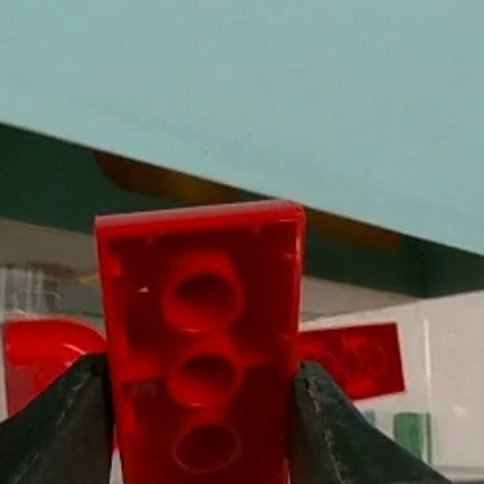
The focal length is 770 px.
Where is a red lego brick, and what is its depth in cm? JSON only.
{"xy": [198, 281], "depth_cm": 12.6}
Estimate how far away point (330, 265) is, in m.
0.355
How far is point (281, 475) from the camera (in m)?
0.147
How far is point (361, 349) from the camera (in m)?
0.324
